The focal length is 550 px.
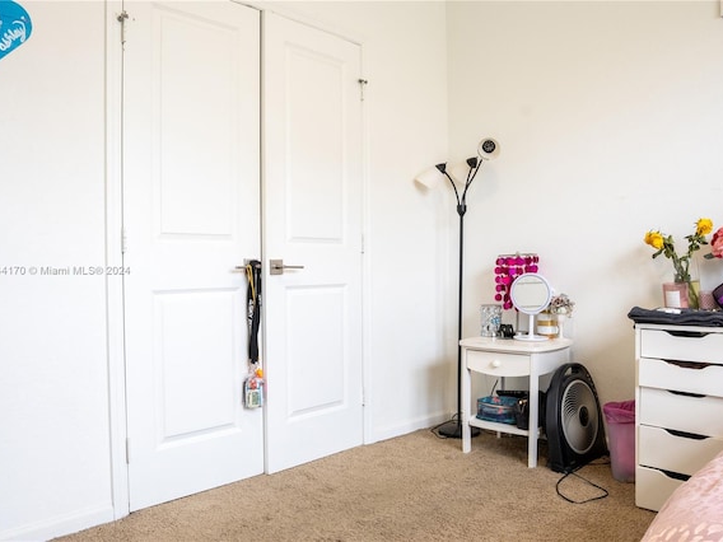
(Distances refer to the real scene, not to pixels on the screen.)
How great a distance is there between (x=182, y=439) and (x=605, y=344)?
2.05m

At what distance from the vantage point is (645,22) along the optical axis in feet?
8.52

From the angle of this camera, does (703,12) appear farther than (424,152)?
No

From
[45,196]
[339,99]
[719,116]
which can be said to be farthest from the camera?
[339,99]

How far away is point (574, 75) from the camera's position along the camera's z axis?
285 cm

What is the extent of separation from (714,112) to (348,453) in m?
2.33

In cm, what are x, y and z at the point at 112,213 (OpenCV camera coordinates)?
(-94, -22, 211)

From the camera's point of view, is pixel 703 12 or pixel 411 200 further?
pixel 411 200

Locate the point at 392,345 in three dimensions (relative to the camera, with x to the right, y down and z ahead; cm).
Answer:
(18, 42, 309)

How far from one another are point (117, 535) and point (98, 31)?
184cm

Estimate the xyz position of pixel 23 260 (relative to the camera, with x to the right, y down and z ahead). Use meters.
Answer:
(-1.16, -0.04, 1.92)

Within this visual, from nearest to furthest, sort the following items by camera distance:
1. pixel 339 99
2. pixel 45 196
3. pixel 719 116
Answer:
pixel 45 196
pixel 719 116
pixel 339 99

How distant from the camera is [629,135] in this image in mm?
2652

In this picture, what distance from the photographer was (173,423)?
7.45 ft

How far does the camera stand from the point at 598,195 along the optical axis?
2.76m

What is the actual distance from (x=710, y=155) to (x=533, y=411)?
4.54 ft

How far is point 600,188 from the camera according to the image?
9.04 feet

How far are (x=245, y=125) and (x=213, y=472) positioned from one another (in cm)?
153

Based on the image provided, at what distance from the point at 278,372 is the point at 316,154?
108 centimetres

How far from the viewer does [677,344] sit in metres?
2.03

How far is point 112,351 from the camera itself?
2107 millimetres

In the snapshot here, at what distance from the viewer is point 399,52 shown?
3.15 m

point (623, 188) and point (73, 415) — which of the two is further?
point (623, 188)
